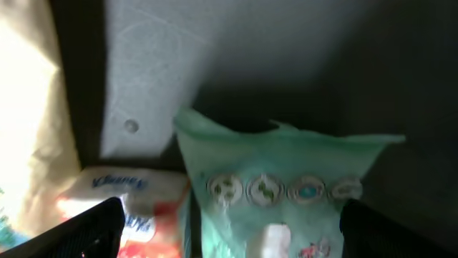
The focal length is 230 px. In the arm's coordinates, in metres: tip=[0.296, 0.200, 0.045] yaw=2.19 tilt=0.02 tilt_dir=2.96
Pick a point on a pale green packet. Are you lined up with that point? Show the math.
Pale green packet: pixel (287, 193)
Going straight down, the gripper lands at: (228, 211)
Offset right in the image ≈ 0.022 m
Offset up in the image ≈ 0.012 m
Image right, in the arm's axes = (cos(yaw), sin(yaw)) = (cos(2.19), sin(2.19)) = (-0.580, 0.814)
Image up, in the arm's axes = (-sin(yaw), cos(yaw)) = (-0.814, -0.580)
Move = offset right × image right + offset up × image up = 0.022 × (-0.580, 0.814) + 0.012 × (-0.814, -0.580) = (-0.023, 0.011) m
New position = tip + move = (0.296, 0.200) + (-0.023, 0.011) = (0.273, 0.211) m
Distance to move = √((-0.023)² + 0.011²) = 0.025 m
Lined up (within 0.02 m)? 0.025 ≥ 0.02, so no
